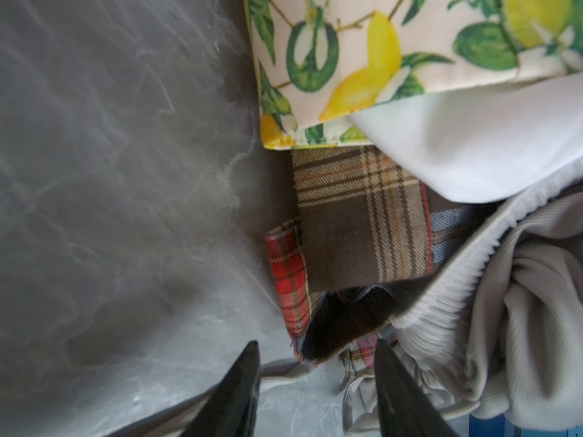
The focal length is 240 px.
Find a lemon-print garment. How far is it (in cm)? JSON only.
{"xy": [344, 56], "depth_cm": 7.6}
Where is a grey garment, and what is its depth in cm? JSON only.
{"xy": [573, 340], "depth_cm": 8.8}
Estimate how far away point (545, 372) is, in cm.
9.3
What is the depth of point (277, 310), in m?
0.15
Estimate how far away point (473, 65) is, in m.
0.07
